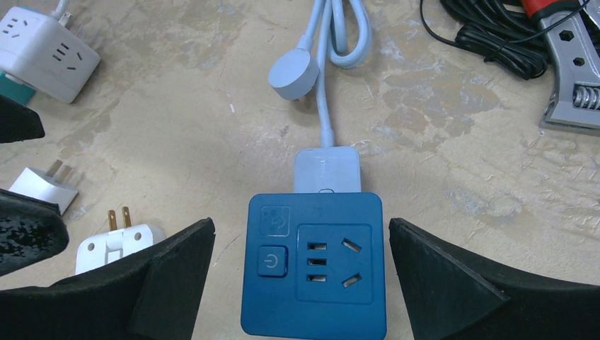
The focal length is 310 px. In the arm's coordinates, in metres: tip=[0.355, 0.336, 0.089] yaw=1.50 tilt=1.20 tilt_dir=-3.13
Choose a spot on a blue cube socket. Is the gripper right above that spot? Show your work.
Blue cube socket: pixel (315, 265)
Where the gripper would land: (301, 228)
Offset right in the image ≈ 0.009 m
Offset up in the image ≈ -0.019 m
Image right, in the arm's axes = (cos(yaw), sin(yaw)) = (cos(1.50), sin(1.50)) = (0.071, 0.997)
Image up, in the arm's axes = (-sin(yaw), cos(yaw)) = (-0.997, 0.071)
Move = offset right · image right + offset up · image up = 0.009 · (0.071, 0.997) + (-0.019) · (-0.997, 0.071) = (0.020, 0.008) m
Goal = tip + move = (0.355, 0.336) + (0.020, 0.008) = (0.375, 0.344) m
Length of the move = √(0.020² + 0.008²) = 0.022 m
Lined up (within 0.02 m)? 0.022 ≥ 0.02, so no
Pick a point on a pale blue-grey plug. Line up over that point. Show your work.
Pale blue-grey plug: pixel (327, 171)
Where the gripper would land: (301, 228)
Offset right in the image ≈ 0.009 m
Offset up in the image ≈ 0.045 m
Image right, in the arm's axes = (cos(yaw), sin(yaw)) = (cos(1.50), sin(1.50)) = (0.071, 0.997)
Image up, in the arm's axes = (-sin(yaw), cos(yaw)) = (-0.997, 0.071)
Move = offset right · image right + offset up · image up = 0.009 · (0.071, 0.997) + 0.045 · (-0.997, 0.071) = (-0.044, 0.012) m
Goal = tip + move = (0.355, 0.336) + (-0.044, 0.012) = (0.311, 0.348) m
Length of the move = √((-0.044)² + 0.012²) = 0.046 m
Already lined up (within 0.02 m)? 0.046 ≥ 0.02, so no
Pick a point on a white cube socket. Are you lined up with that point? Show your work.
White cube socket: pixel (45, 42)
Where the gripper would land: (301, 228)
Offset right in the image ≈ -0.224 m
Offset up in the image ≈ 0.169 m
Image right, in the arm's axes = (cos(yaw), sin(yaw)) = (cos(1.50), sin(1.50)) = (0.071, 0.997)
Image up, in the arm's axes = (-sin(yaw), cos(yaw)) = (-0.997, 0.071)
Move = offset right · image right + offset up · image up = -0.224 · (0.071, 0.997) + 0.169 · (-0.997, 0.071) = (-0.184, -0.211) m
Goal = tip + move = (0.355, 0.336) + (-0.184, -0.211) = (0.171, 0.125) m
Length of the move = √((-0.184)² + (-0.211)²) = 0.280 m
Lined up (within 0.02 m)? 0.280 ≥ 0.02, so no
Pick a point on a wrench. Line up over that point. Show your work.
Wrench: pixel (573, 93)
Where the gripper would land: (301, 228)
Offset right in the image ≈ 0.169 m
Offset up in the image ≈ 0.090 m
Image right, in the arm's axes = (cos(yaw), sin(yaw)) = (cos(1.50), sin(1.50)) = (0.071, 0.997)
Image up, in the arm's axes = (-sin(yaw), cos(yaw)) = (-0.997, 0.071)
Move = offset right · image right + offset up · image up = 0.169 · (0.071, 0.997) + 0.090 · (-0.997, 0.071) = (-0.078, 0.175) m
Goal = tip + move = (0.355, 0.336) + (-0.078, 0.175) = (0.277, 0.511) m
Length of the move = √((-0.078)² + 0.175²) = 0.192 m
Already lined up (within 0.02 m)? 0.192 ≥ 0.02, so no
